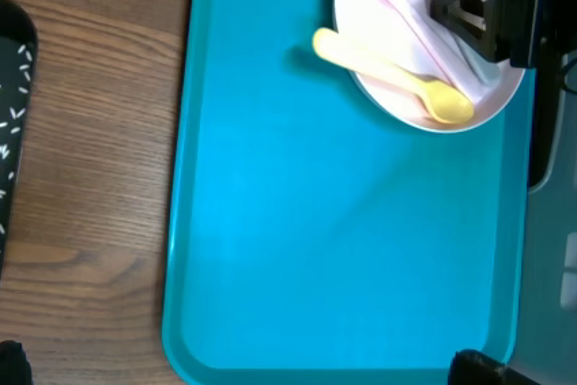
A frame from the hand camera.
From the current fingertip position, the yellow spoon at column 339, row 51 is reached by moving 70 mm to the right, 36 mm up and 257 mm forward.
